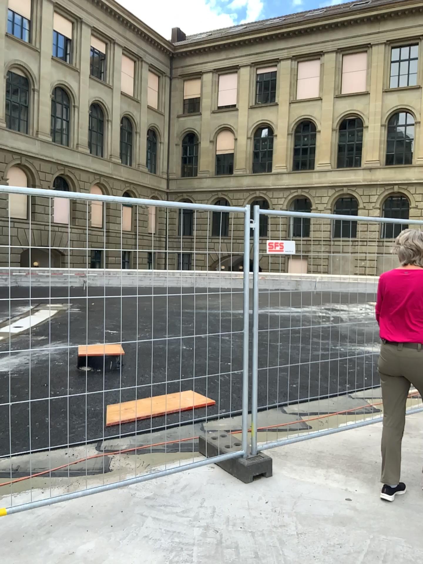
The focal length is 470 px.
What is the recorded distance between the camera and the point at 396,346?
3.11 meters

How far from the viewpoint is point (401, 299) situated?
3.08 meters

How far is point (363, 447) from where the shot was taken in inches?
155

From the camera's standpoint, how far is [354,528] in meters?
2.76

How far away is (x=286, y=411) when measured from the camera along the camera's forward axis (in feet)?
15.7

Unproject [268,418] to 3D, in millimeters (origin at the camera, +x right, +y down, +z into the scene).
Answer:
(553, 1355, 4605)

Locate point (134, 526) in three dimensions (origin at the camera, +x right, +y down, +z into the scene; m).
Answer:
(-0.46, 1.45, 2.76)

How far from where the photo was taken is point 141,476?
11.0 ft

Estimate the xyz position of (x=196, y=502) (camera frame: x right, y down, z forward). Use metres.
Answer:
(-0.11, 1.44, 3.05)

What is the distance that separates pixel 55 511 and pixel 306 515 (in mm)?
1550

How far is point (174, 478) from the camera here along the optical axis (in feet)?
11.1

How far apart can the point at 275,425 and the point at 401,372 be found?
5.60 ft

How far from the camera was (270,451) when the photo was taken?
12.7ft

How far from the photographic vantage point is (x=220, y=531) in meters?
2.74
